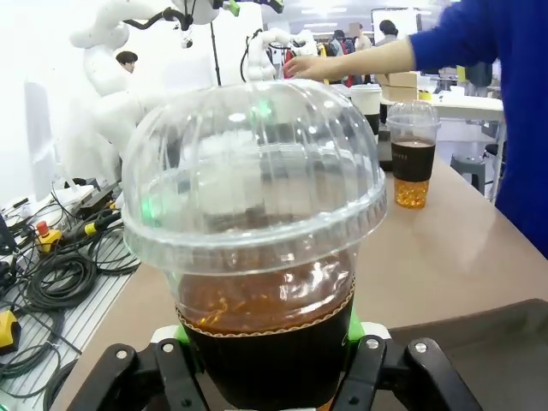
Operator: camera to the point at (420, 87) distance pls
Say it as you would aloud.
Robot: One hundred eighty-four centimetres
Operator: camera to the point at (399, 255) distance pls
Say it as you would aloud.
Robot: Thirty-eight centimetres
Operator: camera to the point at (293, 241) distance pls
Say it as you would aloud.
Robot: Eight centimetres
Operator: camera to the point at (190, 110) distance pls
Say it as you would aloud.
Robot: Nine centimetres
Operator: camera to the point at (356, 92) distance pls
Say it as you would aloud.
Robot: Seventy-four centimetres
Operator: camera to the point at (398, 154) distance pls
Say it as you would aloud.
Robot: Forty-six centimetres
